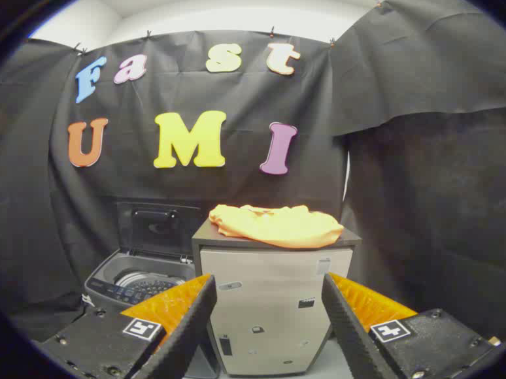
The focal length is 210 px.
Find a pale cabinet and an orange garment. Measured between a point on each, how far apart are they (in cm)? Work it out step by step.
Pale cabinet: pixel (272, 310), depth ≈ 46.2 cm
Orange garment: pixel (276, 224), depth ≈ 49.4 cm
Difference across the image ≈ 25.8 cm
Depth difference = 49.4 - 46.2 = 3.2 cm
Total distance = sqrt(difference across the image^2 + depth difference^2) = sqrt(25.8^2 + 3.2^2) = 26.0 cm
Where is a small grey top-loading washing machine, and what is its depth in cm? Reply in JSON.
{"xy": [138, 283], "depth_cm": 58.6}
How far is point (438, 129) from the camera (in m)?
0.460
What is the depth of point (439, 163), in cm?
48.0
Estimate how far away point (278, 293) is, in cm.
45.5
